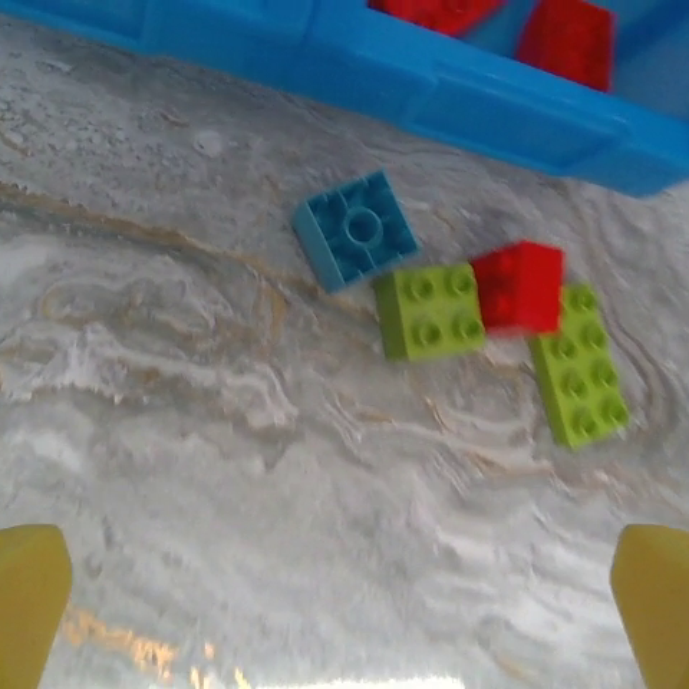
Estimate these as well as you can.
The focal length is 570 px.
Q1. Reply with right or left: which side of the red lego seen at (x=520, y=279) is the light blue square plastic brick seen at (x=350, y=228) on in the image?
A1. Left.

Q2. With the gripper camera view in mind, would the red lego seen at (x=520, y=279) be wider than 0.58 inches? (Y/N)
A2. Y.

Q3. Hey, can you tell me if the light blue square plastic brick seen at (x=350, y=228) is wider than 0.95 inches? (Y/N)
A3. Y.

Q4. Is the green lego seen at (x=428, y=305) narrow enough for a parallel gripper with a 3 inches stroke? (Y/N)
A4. Y.

